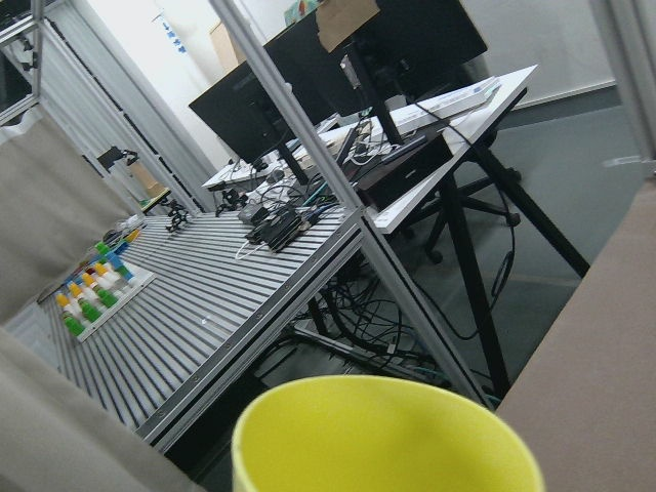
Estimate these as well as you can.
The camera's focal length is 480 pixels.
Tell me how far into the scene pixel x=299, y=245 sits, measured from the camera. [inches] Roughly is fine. Around 43 inches
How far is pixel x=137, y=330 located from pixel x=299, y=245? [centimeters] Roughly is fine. Around 53 centimeters
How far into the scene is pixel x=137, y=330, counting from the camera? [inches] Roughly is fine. Around 50 inches
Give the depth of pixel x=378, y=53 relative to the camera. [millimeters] Around 1301 millimeters
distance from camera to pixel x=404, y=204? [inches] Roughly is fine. Around 44 inches
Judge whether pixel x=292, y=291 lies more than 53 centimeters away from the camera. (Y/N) Y
